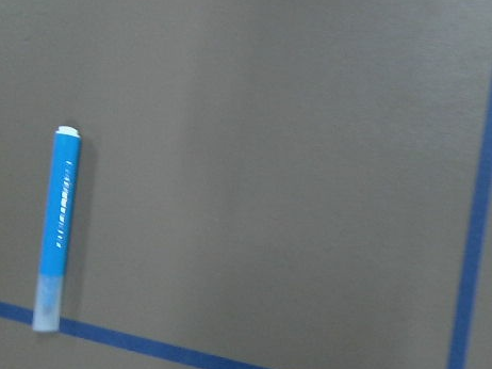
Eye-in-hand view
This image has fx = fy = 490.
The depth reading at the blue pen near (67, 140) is 0.343 meters.
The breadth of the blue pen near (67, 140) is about 0.018 meters.
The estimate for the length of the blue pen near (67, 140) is 0.142 meters.
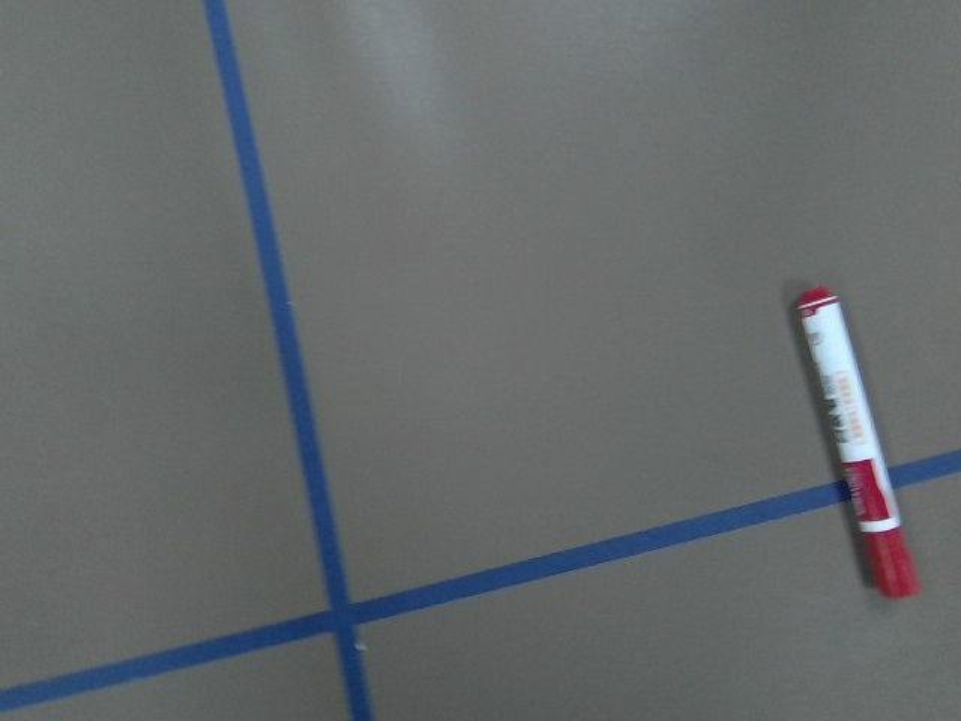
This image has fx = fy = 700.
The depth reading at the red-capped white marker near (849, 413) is 0.316 meters.
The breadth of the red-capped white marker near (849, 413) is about 0.017 meters.
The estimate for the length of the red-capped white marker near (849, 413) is 0.144 meters.
